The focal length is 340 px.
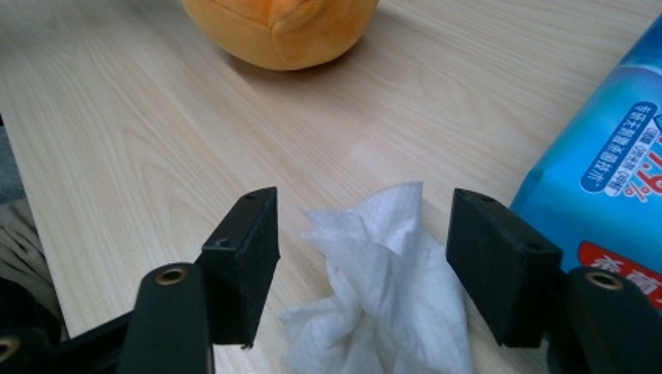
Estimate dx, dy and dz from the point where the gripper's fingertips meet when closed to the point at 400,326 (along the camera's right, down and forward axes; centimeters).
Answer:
(1.7, 4.4, 1.1)

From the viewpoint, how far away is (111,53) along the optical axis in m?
0.30

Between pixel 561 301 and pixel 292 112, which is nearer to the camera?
pixel 561 301

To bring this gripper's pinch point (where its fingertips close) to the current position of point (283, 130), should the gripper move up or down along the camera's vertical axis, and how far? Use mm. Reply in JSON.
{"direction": "up", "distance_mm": 43}

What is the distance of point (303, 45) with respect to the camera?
0.678ft

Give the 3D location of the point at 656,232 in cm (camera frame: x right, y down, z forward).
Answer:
(8.5, 1.2, 8.8)

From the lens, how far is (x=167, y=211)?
190 mm

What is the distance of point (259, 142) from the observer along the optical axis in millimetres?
213

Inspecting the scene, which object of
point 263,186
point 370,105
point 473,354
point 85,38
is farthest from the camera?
point 85,38

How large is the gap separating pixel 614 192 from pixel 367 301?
85 mm

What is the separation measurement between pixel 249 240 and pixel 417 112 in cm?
16.6

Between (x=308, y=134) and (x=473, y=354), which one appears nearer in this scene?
(x=473, y=354)

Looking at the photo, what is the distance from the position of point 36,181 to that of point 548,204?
280mm

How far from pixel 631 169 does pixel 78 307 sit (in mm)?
228

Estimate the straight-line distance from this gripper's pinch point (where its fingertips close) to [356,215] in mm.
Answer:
36

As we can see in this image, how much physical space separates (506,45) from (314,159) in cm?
16.5

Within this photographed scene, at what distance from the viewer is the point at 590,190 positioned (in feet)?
0.33

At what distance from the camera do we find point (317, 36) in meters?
0.20

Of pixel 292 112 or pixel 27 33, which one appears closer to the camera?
pixel 292 112

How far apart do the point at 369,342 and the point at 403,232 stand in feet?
0.15

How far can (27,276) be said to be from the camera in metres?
0.28

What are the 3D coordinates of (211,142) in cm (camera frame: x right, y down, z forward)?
(-7.7, -2.9, 21.8)

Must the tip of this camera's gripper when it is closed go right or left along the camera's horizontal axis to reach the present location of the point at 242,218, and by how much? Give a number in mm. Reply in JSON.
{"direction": "left", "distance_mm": 30}

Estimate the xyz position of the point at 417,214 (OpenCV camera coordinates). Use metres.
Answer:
(0.037, 0.012, 0.146)

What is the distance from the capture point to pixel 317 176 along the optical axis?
192 millimetres

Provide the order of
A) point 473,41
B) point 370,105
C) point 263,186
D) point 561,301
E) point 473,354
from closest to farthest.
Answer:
1. point 561,301
2. point 473,354
3. point 263,186
4. point 370,105
5. point 473,41

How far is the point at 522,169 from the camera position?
0.18 m
